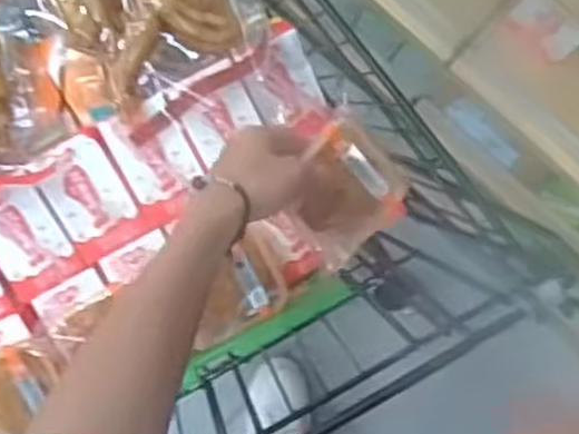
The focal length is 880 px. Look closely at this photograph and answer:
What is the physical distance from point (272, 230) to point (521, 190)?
1.207 feet

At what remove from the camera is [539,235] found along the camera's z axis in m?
1.049

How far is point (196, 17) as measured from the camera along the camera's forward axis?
2.465 ft

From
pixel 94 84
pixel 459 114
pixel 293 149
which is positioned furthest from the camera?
pixel 459 114

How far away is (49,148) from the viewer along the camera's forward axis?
2.461 feet

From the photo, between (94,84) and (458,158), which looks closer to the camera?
(94,84)

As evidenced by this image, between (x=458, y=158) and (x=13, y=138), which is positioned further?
(x=458, y=158)

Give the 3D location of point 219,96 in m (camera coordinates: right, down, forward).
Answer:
(-0.061, -0.106, 0.768)

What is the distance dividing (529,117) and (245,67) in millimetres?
263

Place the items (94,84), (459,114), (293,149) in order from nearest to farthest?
1. (293,149)
2. (94,84)
3. (459,114)

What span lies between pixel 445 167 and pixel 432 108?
0.257 feet

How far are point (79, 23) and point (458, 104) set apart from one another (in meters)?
0.465

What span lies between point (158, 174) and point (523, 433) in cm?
39.1

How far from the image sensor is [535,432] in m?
0.516

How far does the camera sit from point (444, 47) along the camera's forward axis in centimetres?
82.8

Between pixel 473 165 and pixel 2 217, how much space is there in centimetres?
54.7

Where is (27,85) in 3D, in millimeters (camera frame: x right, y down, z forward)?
(-225, -113, 742)

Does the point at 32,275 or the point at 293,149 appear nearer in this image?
the point at 293,149

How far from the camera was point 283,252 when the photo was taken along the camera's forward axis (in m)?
0.788

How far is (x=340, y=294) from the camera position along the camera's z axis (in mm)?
754

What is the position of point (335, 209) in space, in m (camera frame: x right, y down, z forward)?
(0.037, -0.006, 0.702)

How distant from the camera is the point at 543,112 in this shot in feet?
2.641

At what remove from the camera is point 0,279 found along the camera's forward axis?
29.93 inches
